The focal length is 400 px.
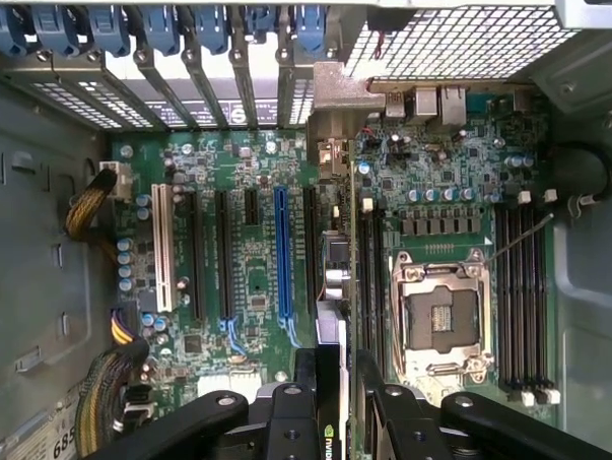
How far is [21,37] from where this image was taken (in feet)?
0.53

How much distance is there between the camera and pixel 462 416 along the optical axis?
0.328 feet

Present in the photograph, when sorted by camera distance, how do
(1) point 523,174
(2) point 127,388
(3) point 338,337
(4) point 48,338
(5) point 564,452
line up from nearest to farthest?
(5) point 564,452 < (3) point 338,337 < (4) point 48,338 < (2) point 127,388 < (1) point 523,174

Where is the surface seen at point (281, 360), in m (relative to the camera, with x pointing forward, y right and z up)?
(0.285, -0.018, -0.094)

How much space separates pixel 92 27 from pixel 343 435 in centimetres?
18.7

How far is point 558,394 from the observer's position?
283mm

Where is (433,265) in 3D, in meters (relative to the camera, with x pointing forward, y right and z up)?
(0.290, 0.093, -0.026)

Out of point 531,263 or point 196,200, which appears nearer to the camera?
point 196,200

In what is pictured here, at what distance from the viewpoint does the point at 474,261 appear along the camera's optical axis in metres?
0.29

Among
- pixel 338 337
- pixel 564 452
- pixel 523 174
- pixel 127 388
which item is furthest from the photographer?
pixel 523 174

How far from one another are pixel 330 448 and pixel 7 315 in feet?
0.49

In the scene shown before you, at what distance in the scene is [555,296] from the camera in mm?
300

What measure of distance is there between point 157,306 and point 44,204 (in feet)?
0.30

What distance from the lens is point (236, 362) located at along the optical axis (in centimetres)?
28.1

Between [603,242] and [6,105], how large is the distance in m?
0.35

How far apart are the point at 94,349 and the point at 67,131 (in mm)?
135

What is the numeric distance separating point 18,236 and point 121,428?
0.15 metres

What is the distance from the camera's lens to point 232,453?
9.9 cm

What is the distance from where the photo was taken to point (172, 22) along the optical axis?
0.522 ft

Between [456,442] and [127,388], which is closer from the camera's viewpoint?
[456,442]

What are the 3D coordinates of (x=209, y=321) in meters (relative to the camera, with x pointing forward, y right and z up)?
(0.280, -0.068, -0.064)

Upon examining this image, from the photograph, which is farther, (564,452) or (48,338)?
(48,338)

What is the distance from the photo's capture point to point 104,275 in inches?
10.45
